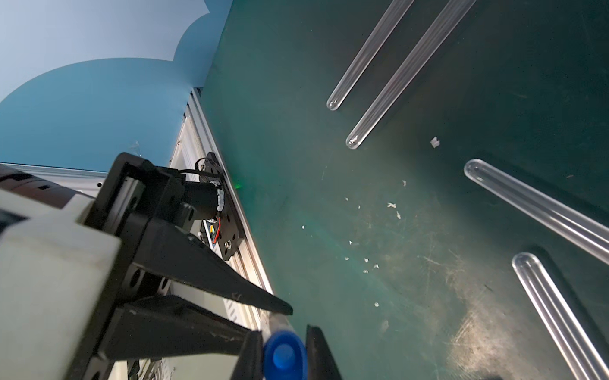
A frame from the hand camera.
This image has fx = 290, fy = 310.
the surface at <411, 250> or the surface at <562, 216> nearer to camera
The surface at <562, 216>
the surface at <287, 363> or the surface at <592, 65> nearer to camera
The surface at <287, 363>
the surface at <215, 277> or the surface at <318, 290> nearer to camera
The surface at <215, 277>
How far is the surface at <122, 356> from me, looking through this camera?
106 mm
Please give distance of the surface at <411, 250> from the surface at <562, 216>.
95 mm
